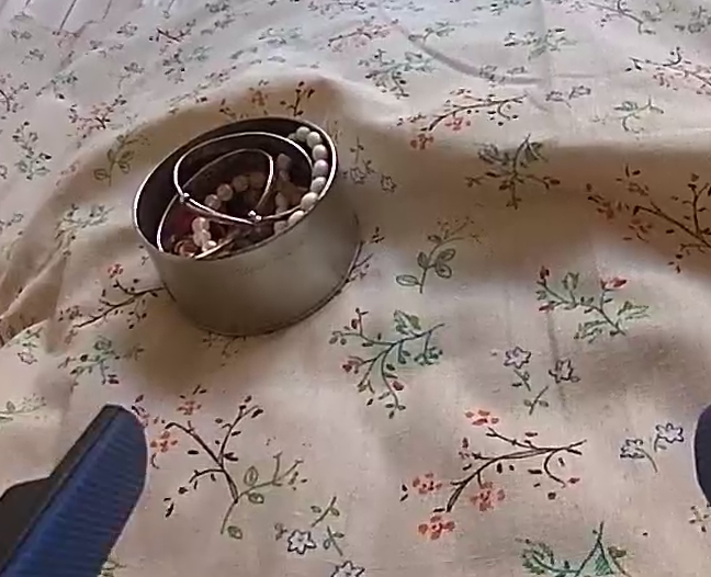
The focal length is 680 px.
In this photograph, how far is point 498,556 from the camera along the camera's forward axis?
0.590ft

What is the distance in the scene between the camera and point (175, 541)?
224mm

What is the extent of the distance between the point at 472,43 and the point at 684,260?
194mm

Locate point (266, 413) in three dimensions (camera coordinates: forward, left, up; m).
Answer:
(0.256, 0.035, -0.048)

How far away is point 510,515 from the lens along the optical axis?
0.188m

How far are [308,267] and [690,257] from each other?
159 millimetres

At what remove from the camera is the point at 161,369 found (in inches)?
11.41

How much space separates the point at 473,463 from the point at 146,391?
0.144m

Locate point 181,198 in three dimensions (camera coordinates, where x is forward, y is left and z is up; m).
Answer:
(0.312, 0.083, 0.042)

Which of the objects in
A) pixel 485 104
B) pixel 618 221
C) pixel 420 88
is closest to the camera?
pixel 618 221

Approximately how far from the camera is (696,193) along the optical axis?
9.74 inches

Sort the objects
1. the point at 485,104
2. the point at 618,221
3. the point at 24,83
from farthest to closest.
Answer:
the point at 24,83 > the point at 485,104 > the point at 618,221

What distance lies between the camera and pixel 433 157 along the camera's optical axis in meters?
0.306

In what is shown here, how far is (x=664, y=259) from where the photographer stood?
0.808 feet

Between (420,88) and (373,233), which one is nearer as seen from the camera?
(373,233)

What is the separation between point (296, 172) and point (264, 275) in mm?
65

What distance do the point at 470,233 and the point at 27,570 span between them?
248 millimetres

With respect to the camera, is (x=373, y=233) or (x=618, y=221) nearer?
(x=618, y=221)

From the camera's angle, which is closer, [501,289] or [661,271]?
[661,271]

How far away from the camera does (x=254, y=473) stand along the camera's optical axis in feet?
0.776

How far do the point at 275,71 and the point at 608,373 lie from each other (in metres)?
0.266

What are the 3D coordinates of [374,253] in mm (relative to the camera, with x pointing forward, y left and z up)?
(317, -9, 16)

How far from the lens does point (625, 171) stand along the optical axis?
25.8 cm
